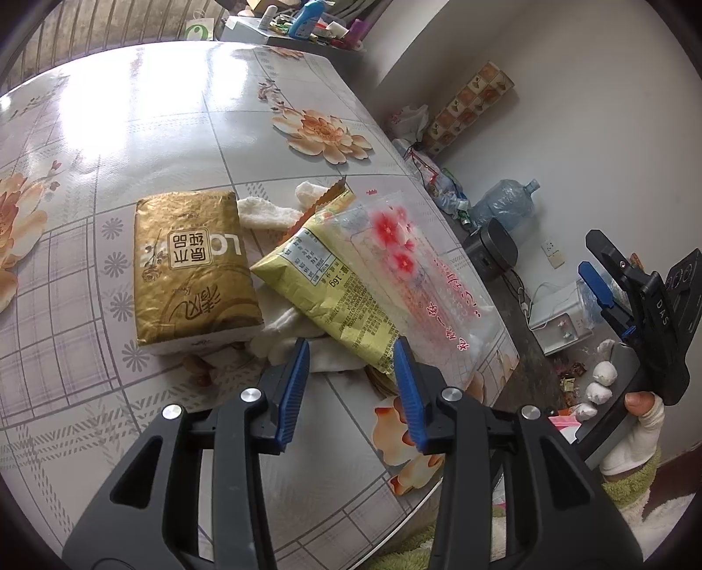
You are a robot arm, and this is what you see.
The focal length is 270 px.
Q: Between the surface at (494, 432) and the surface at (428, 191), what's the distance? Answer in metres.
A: The segment joining the surface at (494, 432) and the surface at (428, 191) has a length of 1.410 metres.
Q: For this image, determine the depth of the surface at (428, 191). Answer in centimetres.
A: From the viewpoint of this photo, the surface at (428, 191) is 132.8 centimetres away.
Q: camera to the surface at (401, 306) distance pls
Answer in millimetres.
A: Along the camera's viewing axis, the surface at (401, 306) is 152 millimetres out.
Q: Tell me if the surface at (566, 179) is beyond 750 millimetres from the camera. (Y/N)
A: Y
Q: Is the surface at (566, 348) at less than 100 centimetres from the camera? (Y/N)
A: N
